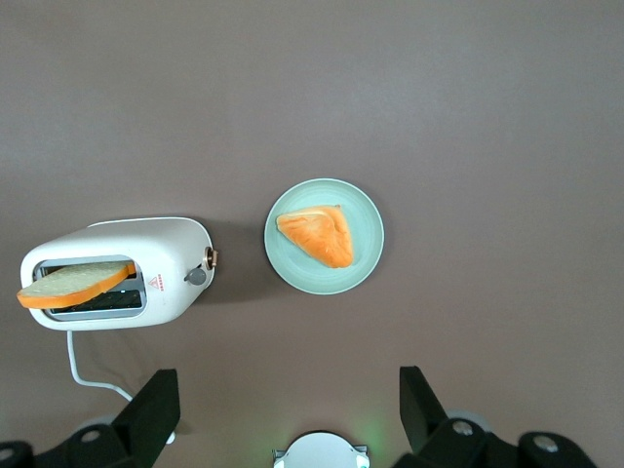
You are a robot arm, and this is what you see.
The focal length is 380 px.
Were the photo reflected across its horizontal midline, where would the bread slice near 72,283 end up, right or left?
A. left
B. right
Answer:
A
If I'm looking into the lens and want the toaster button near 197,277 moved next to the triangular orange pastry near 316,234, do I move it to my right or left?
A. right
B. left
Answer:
B
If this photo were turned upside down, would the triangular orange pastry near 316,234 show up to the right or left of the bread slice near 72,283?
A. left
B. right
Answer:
A
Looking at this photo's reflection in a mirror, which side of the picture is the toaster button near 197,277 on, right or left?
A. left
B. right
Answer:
B
